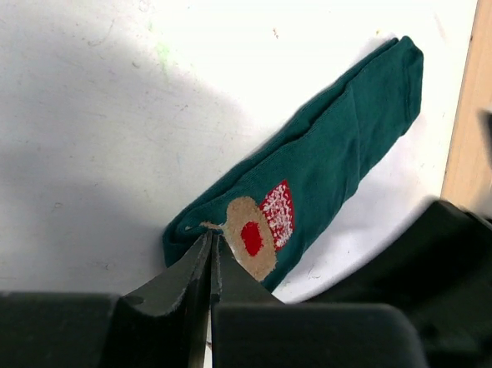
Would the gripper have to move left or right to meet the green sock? Right
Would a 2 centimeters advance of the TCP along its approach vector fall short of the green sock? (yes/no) Yes
